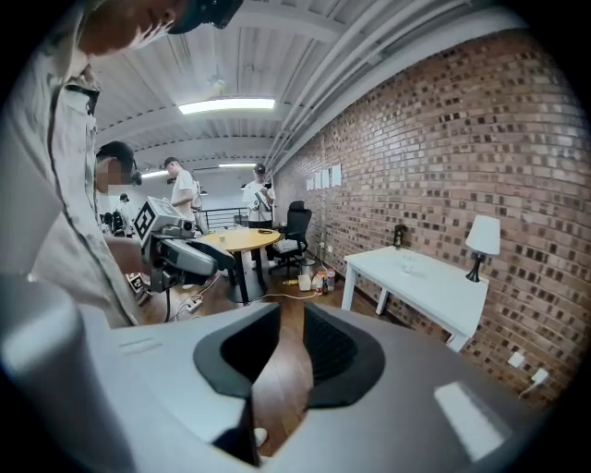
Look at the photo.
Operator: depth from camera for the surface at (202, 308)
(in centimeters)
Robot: approx. 135.0 centimeters
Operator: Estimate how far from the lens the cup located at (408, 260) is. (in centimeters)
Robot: approx. 62.8 centimeters
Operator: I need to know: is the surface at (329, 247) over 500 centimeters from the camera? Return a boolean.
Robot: false
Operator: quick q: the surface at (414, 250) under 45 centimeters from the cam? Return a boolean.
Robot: false
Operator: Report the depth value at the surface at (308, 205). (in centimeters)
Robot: approx. 284.6 centimeters
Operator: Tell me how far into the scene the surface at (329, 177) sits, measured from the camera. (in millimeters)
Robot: approx. 2032 millimeters
